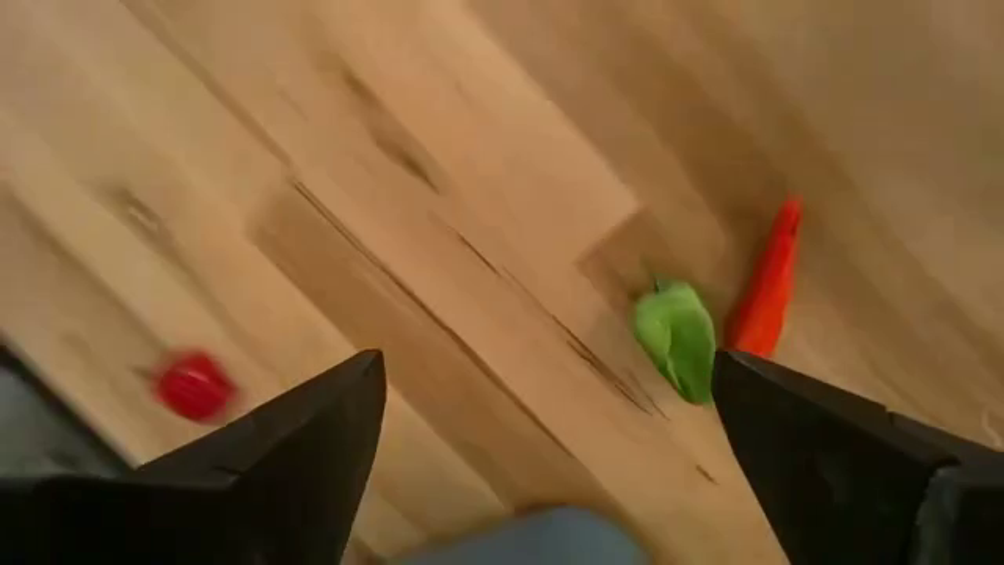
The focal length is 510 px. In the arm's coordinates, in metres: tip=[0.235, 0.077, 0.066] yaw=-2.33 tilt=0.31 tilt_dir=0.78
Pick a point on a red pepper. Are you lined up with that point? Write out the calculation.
Red pepper: at (767, 294)
Going straight down, the gripper lands at: (610, 264)
Error right in the picture ≈ 0.051 m
Error up in the picture ≈ -0.004 m
Picture right, in the arm's axes = (cos(yaw), sin(yaw)) = (cos(-2.33), sin(-2.33)) = (-0.688, -0.725)
Picture up, in the arm's axes = (-sin(yaw), cos(yaw)) = (0.725, -0.688)
Move = error right × picture right + error up × picture up = 0.051 × (-0.688, -0.725) + (-0.004) × (0.725, -0.688) = (-0.038, -0.034) m
Goal = tip + move = (0.235, 0.077) + (-0.038, -0.034) = (0.197, 0.043) m
Distance to move = √((-0.038)² + (-0.034)²) = 0.051 m
Lined up (within 0.02 m)? 0.051 ≥ 0.02, so no
